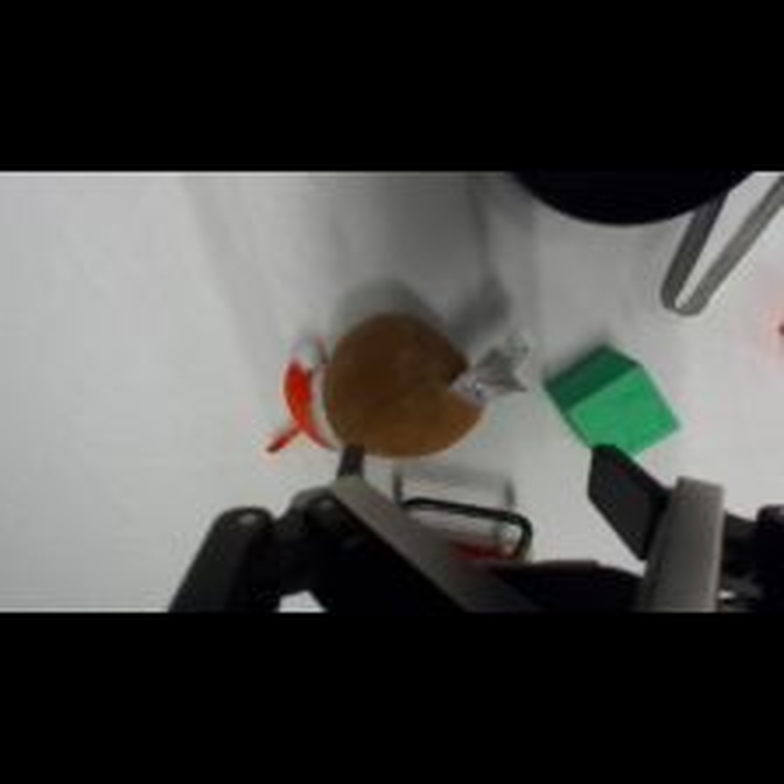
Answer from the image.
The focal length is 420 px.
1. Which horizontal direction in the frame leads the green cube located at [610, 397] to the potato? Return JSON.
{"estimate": "left"}
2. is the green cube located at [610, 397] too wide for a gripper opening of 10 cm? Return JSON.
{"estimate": false}
